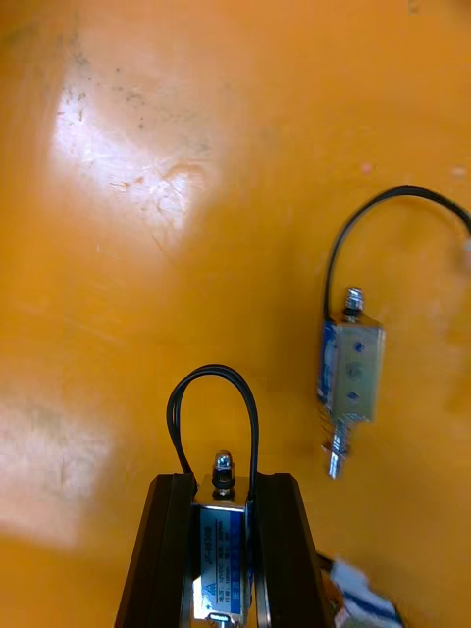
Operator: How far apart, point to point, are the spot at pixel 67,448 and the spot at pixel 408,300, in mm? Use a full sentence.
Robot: The distance from the spot at pixel 67,448 to the spot at pixel 408,300 is 123 millimeters.
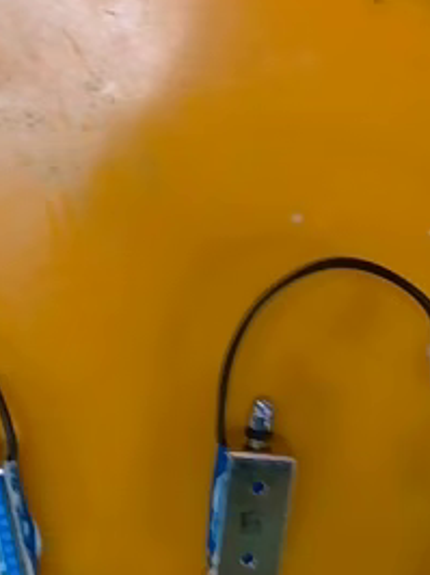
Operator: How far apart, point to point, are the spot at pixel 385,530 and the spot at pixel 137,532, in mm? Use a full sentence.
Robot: The distance from the spot at pixel 385,530 to the spot at pixel 137,532 is 54 millimeters.
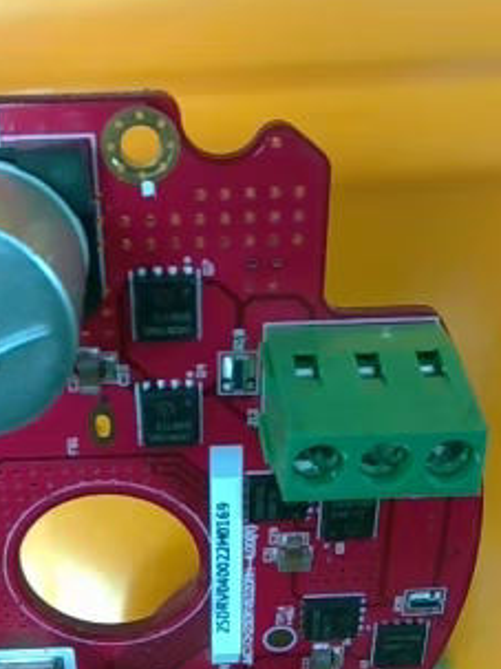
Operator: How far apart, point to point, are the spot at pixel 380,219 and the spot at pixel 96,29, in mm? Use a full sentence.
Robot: The distance from the spot at pixel 380,219 to the spot at pixel 96,29 is 77 millimeters.
